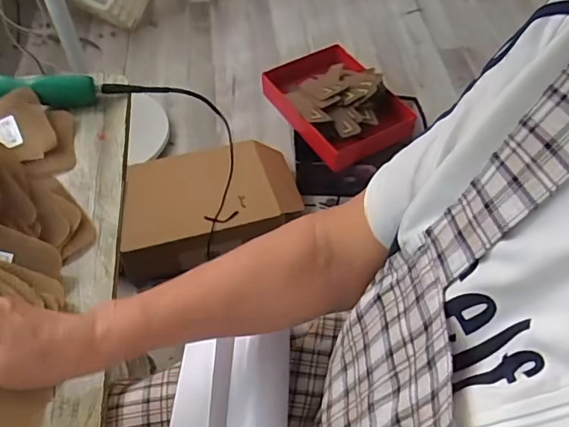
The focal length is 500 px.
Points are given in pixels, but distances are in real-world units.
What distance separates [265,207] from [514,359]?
37.92 inches

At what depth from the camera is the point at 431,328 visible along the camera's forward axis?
27.5 cm

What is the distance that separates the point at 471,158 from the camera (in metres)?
0.277

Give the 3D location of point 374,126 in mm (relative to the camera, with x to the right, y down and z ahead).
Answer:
(212, -204, 1197)

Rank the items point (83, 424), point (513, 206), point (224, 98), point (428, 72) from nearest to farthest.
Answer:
1. point (513, 206)
2. point (83, 424)
3. point (224, 98)
4. point (428, 72)

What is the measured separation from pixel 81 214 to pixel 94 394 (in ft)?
0.720

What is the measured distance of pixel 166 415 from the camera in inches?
18.55

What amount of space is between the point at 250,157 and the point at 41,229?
0.749 metres

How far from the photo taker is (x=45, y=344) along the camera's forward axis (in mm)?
356

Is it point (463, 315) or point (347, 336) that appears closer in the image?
point (463, 315)

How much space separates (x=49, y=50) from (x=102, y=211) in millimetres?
1231

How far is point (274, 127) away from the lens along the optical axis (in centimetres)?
151.1

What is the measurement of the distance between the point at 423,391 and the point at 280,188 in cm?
100.7

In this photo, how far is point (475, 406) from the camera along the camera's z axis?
9.36 inches

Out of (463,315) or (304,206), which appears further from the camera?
(304,206)

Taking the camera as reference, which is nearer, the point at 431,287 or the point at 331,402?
the point at 431,287

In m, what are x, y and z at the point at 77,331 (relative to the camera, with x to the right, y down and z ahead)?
(-0.153, 0.088, 0.370)

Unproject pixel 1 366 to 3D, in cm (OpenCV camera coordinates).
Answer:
(-19.4, 10.5, 34.3)

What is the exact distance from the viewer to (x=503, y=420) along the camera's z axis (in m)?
0.226

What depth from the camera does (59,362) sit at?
0.360 meters

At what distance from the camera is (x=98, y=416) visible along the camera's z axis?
1.504 feet

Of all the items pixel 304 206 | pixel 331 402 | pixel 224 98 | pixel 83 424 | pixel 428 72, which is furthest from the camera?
pixel 428 72

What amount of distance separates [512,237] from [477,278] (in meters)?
0.028
